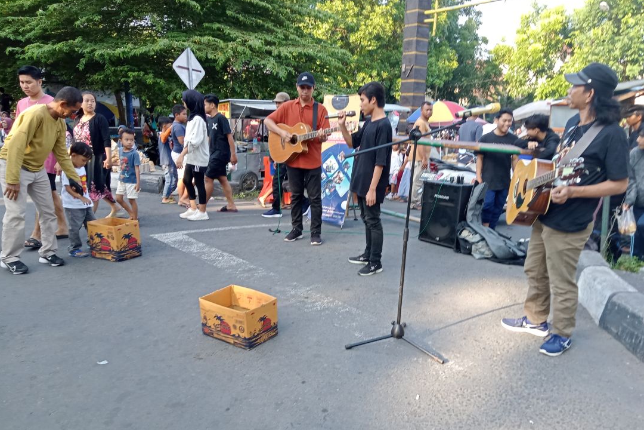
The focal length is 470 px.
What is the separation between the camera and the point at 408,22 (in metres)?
13.6

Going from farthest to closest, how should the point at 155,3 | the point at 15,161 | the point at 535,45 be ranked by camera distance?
the point at 535,45 > the point at 155,3 > the point at 15,161

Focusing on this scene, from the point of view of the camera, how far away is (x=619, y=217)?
5.27m

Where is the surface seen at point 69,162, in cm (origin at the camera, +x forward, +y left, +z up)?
(529, 282, 58)

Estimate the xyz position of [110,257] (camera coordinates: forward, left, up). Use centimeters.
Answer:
(539, 241, -49)

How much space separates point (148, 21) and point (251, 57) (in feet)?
13.6

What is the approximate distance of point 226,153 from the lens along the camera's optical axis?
7857 mm

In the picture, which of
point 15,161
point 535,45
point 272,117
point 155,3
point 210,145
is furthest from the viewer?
point 535,45

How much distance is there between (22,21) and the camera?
16.4m

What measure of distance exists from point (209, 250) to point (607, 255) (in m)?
4.83

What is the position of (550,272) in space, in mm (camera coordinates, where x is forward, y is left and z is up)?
(3341, -1656, -413)

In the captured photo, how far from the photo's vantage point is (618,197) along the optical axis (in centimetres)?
563

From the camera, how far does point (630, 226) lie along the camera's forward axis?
5.15 metres

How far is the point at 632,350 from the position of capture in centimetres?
342

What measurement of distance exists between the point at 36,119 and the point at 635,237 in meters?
6.93

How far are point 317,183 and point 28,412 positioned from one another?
4188mm

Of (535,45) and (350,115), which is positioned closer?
(350,115)

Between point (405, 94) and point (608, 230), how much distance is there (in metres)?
9.11

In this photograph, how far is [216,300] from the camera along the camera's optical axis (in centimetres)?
377

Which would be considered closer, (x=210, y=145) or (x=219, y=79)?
(x=210, y=145)

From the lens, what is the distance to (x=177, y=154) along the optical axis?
8625 millimetres

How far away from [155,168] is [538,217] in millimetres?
11471

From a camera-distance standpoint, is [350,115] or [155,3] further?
[155,3]
